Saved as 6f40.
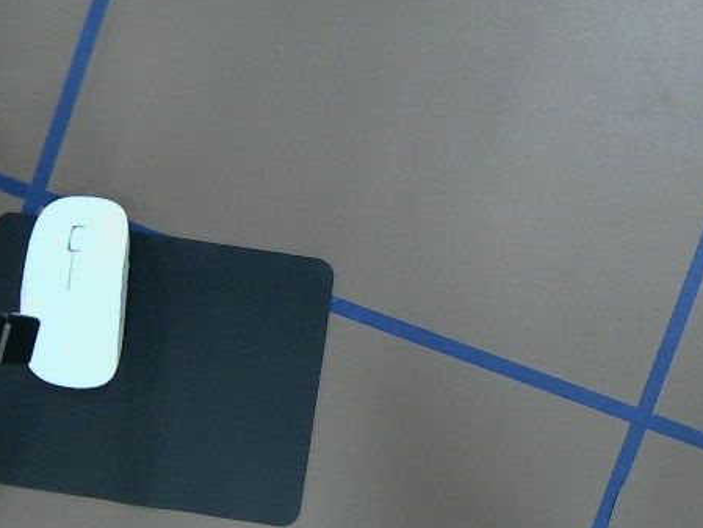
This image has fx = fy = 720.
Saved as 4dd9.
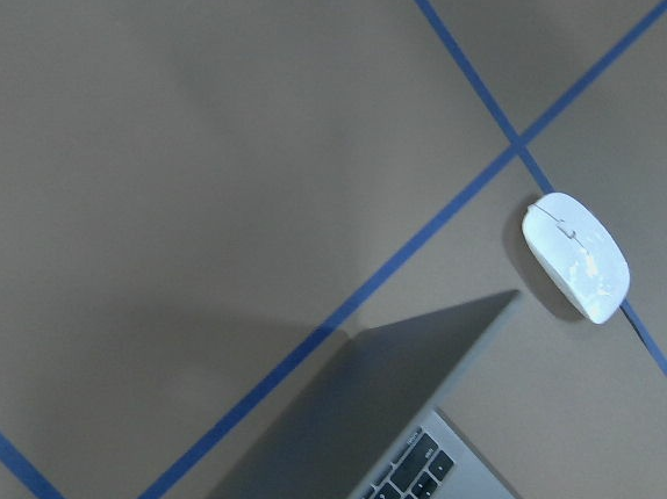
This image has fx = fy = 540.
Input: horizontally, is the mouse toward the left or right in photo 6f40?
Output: Left
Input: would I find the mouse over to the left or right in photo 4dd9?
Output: Right
